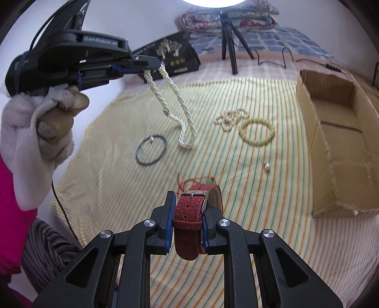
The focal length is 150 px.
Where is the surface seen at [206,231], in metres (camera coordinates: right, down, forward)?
(0.011, 0.040, 0.072)

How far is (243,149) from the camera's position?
0.683ft

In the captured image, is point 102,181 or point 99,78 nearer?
point 99,78

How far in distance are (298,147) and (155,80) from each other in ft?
1.664

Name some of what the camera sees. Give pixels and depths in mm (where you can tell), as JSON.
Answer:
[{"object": "bed", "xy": [253, 162], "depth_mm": 192}, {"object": "pale yellow beaded bracelet", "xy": [257, 131]}, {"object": "open cardboard box", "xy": [336, 133]}, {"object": "single pearl", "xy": [267, 166], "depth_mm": 178}, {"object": "beaded pearl rope necklace", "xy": [187, 123]}, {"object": "red woven watch strap", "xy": [190, 218], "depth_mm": 82}]

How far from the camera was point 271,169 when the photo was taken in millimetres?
176

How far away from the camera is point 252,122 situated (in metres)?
0.229

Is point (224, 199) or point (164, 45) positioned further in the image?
point (164, 45)

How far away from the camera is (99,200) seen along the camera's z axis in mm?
258

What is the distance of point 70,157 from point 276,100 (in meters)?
0.643

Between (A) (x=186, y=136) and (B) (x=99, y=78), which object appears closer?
(B) (x=99, y=78)

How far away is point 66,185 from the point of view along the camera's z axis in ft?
1.108

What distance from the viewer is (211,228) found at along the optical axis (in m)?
0.074

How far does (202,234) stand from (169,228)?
19mm

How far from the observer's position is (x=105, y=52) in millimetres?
89

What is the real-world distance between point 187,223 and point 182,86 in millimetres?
381

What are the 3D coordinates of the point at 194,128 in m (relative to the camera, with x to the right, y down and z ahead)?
(0.015, -0.053, 0.263)

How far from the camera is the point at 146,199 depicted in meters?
0.223
